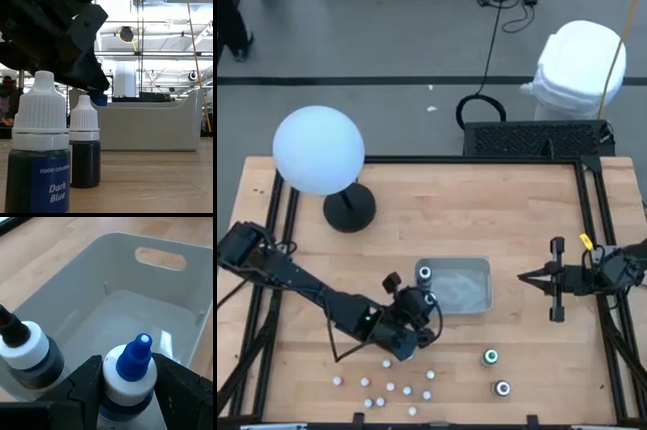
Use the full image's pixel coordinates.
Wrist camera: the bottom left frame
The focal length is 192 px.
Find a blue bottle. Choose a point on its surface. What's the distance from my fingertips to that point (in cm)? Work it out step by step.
Where the fingertips would meet: at (125, 359), depth ≈ 11.0 cm
Blue bottle: at (131, 372), depth ≈ 8.2 cm
Ahead = object depth - fingertip depth = 8.2 - 11.0 = -2.8 cm
Right of the fingertips ≈ 0.0 cm
Down from the fingertips ≈ 0.1 cm
Straight-line distance = √(ahead² + right² + down²) = √((-2.8)² + 0.0² + 0.1²) = 2.8 cm
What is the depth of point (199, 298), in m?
0.211
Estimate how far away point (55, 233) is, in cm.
37.6
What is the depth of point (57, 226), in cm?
39.4
